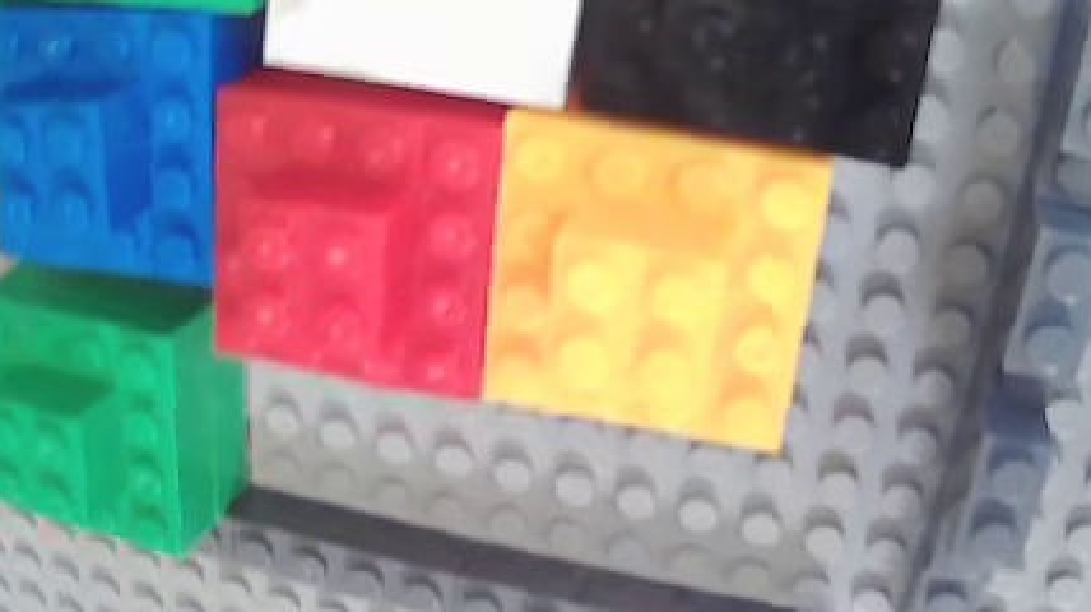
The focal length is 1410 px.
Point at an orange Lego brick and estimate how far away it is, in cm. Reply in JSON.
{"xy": [656, 251], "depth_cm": 12.7}
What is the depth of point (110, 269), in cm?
14.8
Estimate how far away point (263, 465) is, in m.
0.186
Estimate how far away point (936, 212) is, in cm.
15.2
